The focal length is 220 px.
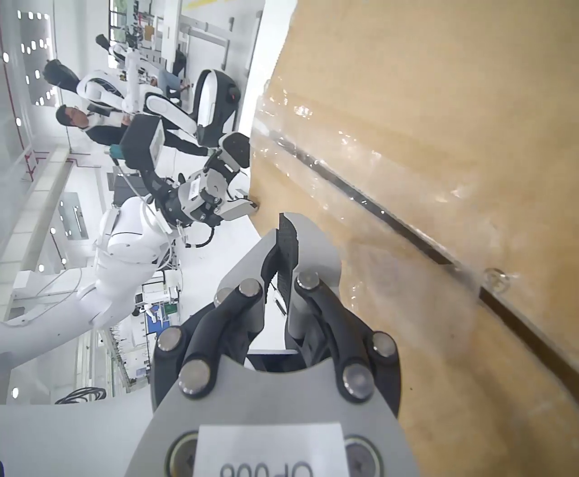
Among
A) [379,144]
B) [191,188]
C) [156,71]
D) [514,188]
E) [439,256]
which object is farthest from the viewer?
[156,71]

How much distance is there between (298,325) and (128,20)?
709.7cm

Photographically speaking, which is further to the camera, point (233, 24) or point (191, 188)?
point (233, 24)

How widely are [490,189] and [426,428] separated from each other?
0.416ft

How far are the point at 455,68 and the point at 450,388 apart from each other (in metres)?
0.14

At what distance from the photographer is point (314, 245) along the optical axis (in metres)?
0.10

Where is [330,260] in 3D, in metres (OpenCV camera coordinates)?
(0.021, 0.015, 0.097)

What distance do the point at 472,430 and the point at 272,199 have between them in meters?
0.21

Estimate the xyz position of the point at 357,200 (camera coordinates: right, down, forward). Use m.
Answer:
(0.044, -0.016, 0.129)

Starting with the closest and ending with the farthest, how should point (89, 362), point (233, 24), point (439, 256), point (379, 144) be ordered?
point (439, 256)
point (379, 144)
point (233, 24)
point (89, 362)

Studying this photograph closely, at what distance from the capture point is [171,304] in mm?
4519

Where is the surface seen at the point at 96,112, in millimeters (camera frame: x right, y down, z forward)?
(-1476, -915, 1615)

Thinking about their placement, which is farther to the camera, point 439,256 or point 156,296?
point 156,296

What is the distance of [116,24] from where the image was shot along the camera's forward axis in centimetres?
425.0

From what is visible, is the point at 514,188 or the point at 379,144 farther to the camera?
the point at 379,144

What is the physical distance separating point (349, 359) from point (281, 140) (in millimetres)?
185

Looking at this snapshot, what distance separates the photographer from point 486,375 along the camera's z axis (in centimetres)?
8.3

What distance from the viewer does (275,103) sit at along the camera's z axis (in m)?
0.21

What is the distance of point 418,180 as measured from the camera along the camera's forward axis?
0.10m

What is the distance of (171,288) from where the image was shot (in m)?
4.44

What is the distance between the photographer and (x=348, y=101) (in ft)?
0.44

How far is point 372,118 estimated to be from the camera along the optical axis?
120 mm

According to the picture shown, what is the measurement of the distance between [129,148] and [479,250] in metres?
0.30
